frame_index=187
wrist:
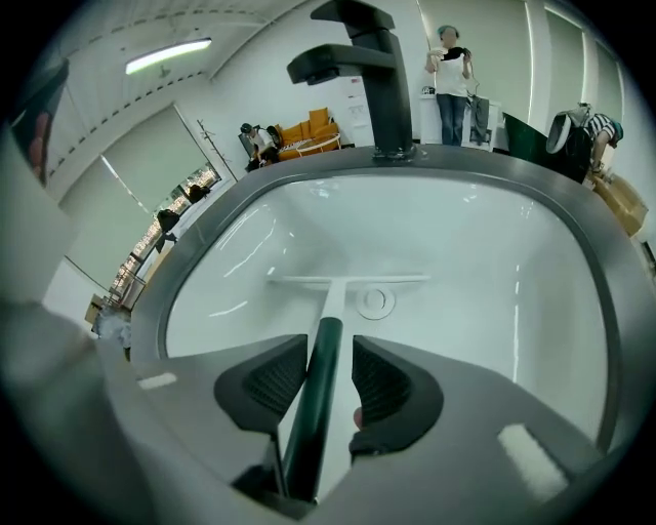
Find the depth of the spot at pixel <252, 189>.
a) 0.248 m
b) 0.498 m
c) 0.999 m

a

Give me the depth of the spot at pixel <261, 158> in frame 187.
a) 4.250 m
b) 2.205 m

b

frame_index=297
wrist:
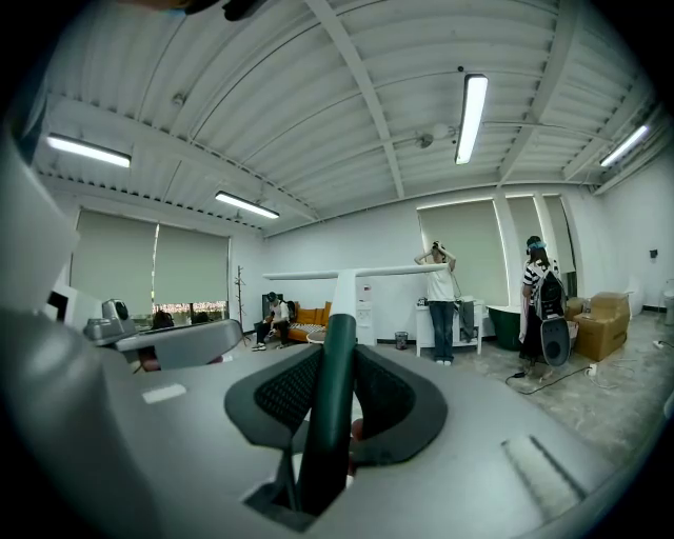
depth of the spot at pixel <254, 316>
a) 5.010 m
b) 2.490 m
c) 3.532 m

c

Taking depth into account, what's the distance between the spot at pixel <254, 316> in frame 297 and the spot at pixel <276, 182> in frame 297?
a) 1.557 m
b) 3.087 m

b

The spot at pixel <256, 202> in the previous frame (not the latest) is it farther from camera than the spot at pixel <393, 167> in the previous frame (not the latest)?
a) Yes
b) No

a

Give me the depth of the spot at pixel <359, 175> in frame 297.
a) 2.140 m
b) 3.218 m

a

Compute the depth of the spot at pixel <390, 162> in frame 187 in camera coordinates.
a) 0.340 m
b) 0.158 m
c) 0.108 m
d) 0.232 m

b

